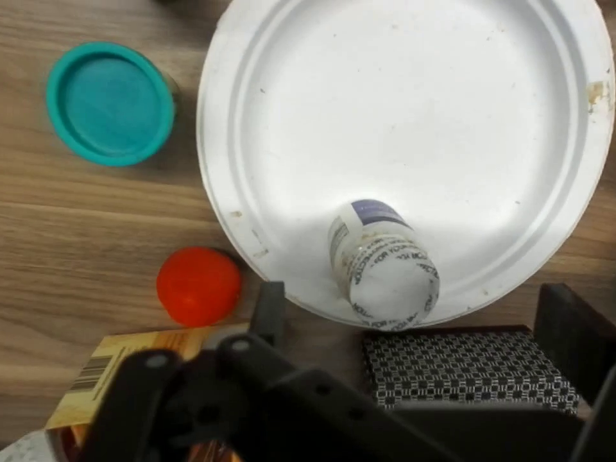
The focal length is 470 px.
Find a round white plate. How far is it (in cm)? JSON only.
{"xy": [398, 128], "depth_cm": 26.3}
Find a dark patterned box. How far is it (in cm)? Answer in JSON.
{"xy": [468, 366], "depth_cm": 25.9}
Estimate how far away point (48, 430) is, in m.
0.22
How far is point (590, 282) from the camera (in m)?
0.30
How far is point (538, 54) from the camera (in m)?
0.25
